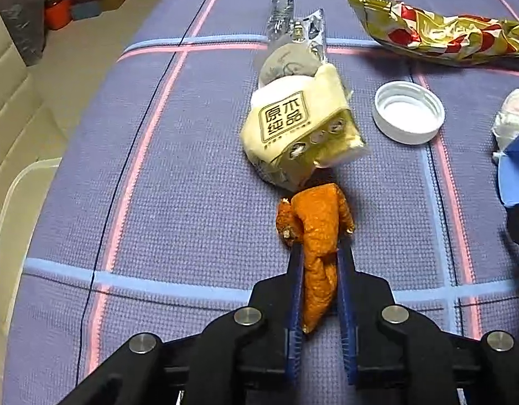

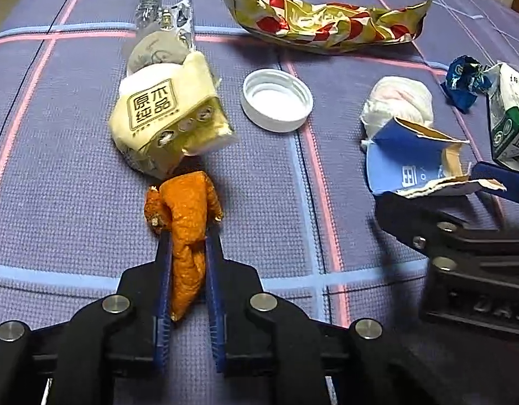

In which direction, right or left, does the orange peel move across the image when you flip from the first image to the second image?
left
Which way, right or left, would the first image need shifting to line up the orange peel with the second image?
left
